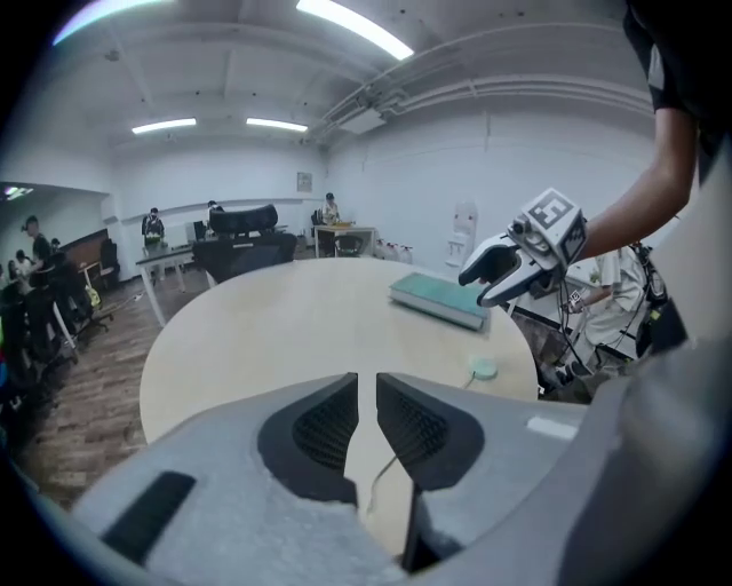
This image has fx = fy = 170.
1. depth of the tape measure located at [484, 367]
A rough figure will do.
26 centimetres
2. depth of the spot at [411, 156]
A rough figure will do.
265 centimetres
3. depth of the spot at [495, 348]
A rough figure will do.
30 centimetres
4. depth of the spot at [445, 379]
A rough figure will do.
25 centimetres
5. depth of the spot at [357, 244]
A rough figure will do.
298 centimetres
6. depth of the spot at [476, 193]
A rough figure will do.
209 centimetres
